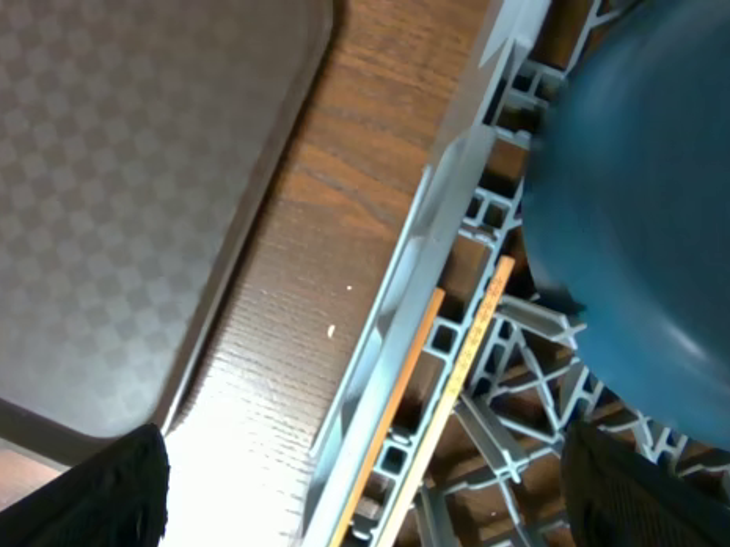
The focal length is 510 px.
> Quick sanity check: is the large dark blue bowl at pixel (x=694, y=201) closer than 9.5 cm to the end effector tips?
no
